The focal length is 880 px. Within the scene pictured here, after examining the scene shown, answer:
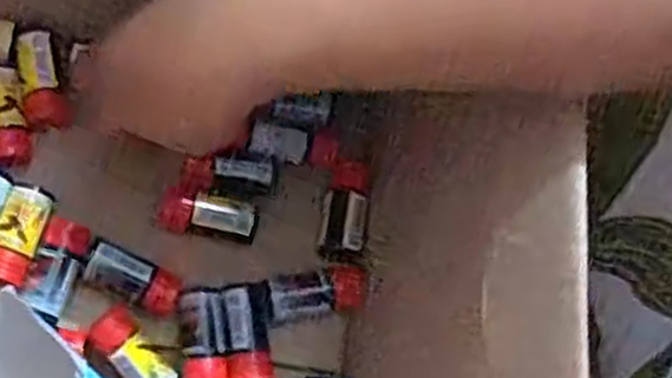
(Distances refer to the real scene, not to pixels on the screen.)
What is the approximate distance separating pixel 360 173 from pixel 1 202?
19.3 centimetres

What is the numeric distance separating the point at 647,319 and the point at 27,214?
298 mm

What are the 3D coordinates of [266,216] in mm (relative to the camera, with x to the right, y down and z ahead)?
(-40, 16, 493)

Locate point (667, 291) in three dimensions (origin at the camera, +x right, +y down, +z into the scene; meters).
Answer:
(0.142, 0.045, 0.400)

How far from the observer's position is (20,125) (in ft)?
1.482

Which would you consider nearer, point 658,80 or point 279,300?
point 658,80

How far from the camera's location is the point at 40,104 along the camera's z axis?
18.11 inches

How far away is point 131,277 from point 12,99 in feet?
0.373

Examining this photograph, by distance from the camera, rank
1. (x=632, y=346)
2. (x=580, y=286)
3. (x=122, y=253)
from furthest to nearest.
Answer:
(x=122, y=253), (x=632, y=346), (x=580, y=286)

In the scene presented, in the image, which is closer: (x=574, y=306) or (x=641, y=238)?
(x=574, y=306)

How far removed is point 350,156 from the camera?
1.598 ft

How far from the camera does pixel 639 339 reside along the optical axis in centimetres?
39.8

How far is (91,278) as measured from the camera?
17.56 inches

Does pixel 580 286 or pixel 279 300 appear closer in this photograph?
pixel 580 286

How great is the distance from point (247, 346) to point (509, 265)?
0.512 feet

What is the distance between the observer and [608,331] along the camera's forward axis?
0.402 m

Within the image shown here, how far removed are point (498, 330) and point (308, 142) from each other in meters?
0.172

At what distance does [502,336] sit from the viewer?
0.353 m

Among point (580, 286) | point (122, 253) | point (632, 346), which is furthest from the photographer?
point (122, 253)

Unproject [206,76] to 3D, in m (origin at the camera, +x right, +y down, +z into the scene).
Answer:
(-0.053, -0.046, 0.355)

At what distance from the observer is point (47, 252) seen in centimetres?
43.7

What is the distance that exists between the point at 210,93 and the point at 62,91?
145 mm

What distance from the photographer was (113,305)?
44.7 cm
